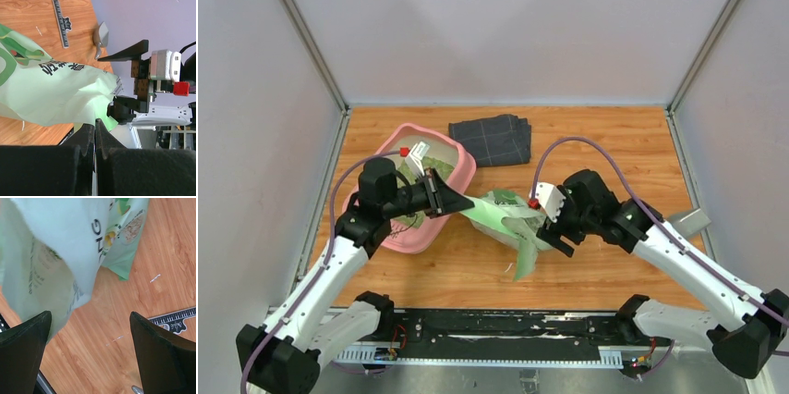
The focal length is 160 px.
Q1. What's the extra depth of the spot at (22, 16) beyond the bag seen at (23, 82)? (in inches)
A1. 9.0 in.

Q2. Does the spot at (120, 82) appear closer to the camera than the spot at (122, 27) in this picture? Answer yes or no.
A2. No.

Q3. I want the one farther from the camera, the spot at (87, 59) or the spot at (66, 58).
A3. The spot at (87, 59).

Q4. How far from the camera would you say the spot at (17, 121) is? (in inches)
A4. 13.7 in.

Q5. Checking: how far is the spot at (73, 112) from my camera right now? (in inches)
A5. 5.5 in.

